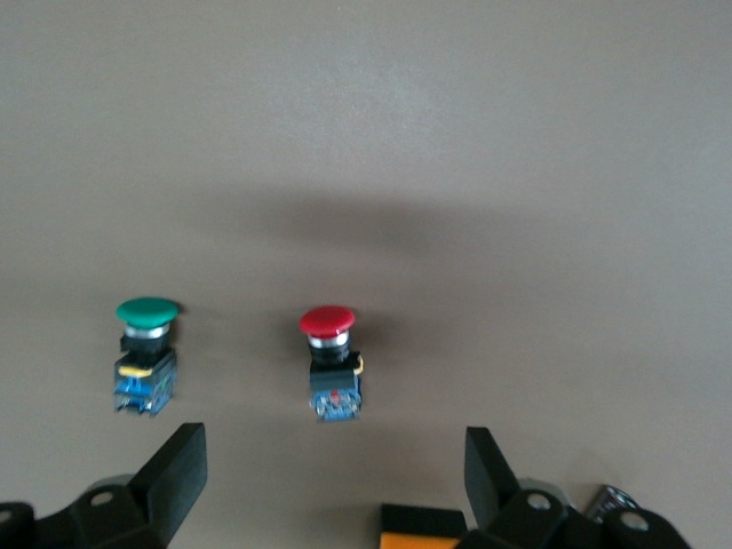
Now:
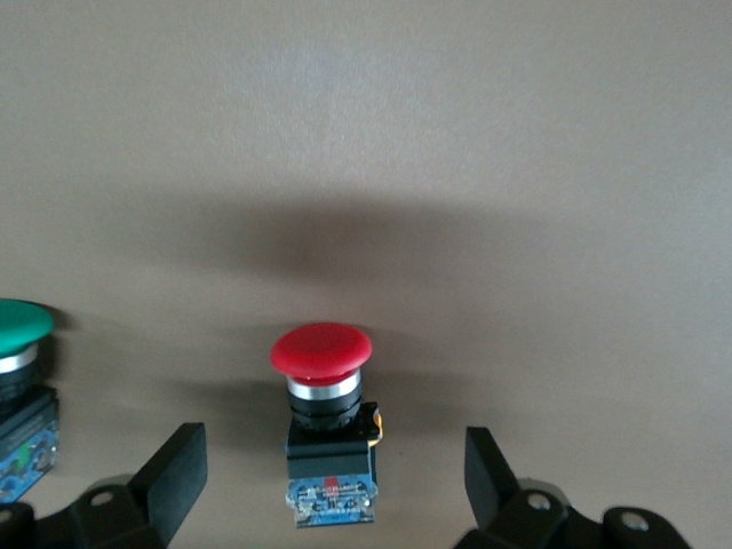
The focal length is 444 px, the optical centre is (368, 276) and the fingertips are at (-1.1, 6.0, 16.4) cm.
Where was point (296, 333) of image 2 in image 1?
[312, 311]
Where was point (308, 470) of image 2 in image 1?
[321, 387]
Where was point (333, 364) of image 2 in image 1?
[333, 328]
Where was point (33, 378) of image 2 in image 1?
[165, 341]
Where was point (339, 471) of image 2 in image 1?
[338, 387]
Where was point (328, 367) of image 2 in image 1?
[330, 329]
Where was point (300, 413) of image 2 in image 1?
[315, 355]
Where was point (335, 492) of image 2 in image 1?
[336, 399]
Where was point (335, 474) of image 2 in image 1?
[336, 388]
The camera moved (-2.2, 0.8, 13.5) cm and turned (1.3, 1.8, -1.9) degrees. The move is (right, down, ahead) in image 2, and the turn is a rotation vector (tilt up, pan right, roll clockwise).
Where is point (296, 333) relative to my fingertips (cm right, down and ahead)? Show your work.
Same point in image 1: (312, 311)
Lens distortion: small, but the point shifts too little to triangulate reliably
Depth: about 18.1 cm
Right of the camera = (x - centre x) * depth / focal length = (296 - 368) * 18.1 / 444 = -2.9 cm
Down from the camera = (y - centre y) * depth / focal length = (333 - 276) * 18.1 / 444 = 2.3 cm
From the fingertips = (right, down, depth) - fingertips = (-2.9, 2.3, 18.1) - (-1.1, 6.0, 16.4) = (-1.8, -3.7, 1.7) cm
Would closing now pinch that exact spot? no
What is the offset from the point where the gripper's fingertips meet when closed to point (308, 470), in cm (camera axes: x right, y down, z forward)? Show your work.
Same point in image 1: (321, 387)
Lens distortion: small
Corrected for the turn = (321, 387) rotated by (-1.3, -1.8, 1.9) degrees = (303, 396)
Disparity in y = 396 - 470 = -74 px
Pixels from centre = 396 - 276 = 120 px
Depth = (focal length * move down - pixels from centre * move ahead) / disparity = (444 * 0.8 - 120 * 13.5) / (-74) = (355.2 - 1620) / (-74) = -1264.8 / (-74) = 17.1 cm
Right of the camera = (x - centre x) * depth / focal length = (308 - 368) * 17.1 / 444 = -2.3 cm
Down from the camera = (y - centre y) * depth / focal length = (470 - 276) * 17.1 / 444 = 7.5 cm
From the fingertips = (right, down, depth) - fingertips = (-2.3, 7.5, 17.1) - (-1.1, 6.0, 16.4) = (-1.2, 1.5, 0.7) cm
Would closing now pinch that exact spot? maybe
